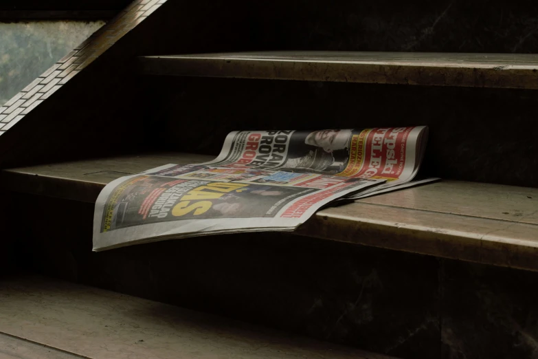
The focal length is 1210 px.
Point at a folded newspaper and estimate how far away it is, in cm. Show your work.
Pixel: (255, 184)
Endpoints: (93, 220), (423, 146)
Span in the image = √((423 - 93)² + (220 - 146)²) = 338 px
Physical span ≈ 46.0 cm
Distance from the camera = focal length × physical span / span in the image = 1210 × 46.0 / 338 = 164.7 cm
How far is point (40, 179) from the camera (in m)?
1.773
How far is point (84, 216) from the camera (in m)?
1.838
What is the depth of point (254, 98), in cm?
191.2
